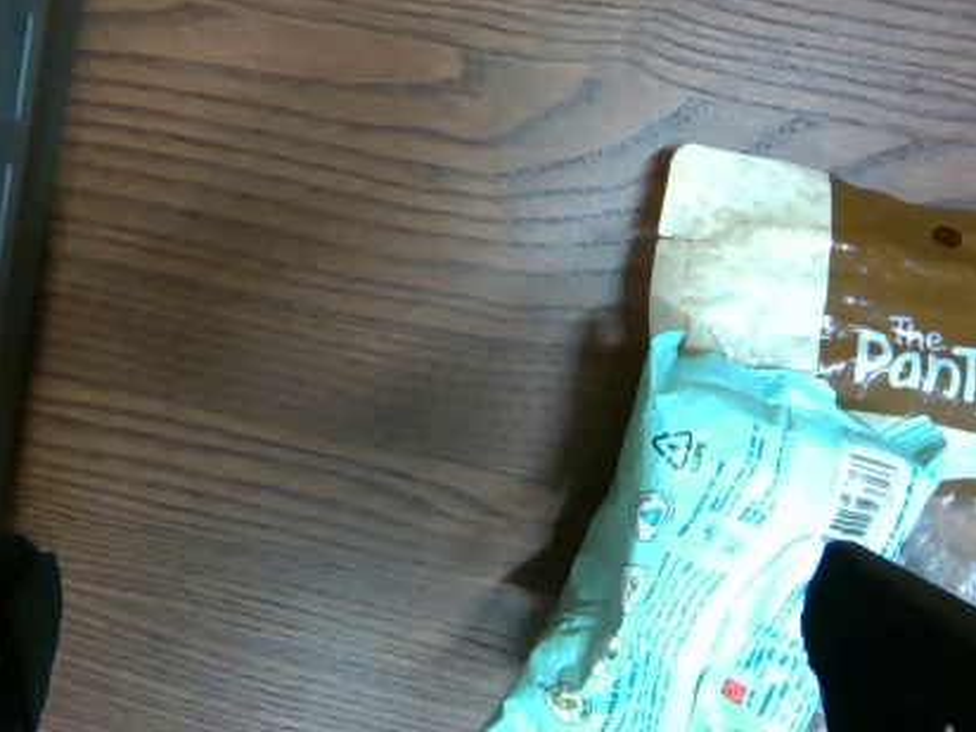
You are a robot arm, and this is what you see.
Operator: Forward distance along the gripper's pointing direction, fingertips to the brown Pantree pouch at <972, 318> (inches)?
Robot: 4.1
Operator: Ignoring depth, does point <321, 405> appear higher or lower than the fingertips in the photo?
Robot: higher
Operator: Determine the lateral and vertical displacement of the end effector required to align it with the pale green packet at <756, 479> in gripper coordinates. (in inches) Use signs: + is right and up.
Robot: 3.2, -1.7
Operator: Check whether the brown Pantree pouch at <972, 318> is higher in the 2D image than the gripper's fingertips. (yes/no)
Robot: yes
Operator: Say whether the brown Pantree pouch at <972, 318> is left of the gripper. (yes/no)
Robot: no
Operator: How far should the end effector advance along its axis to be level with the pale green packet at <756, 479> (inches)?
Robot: 2.9
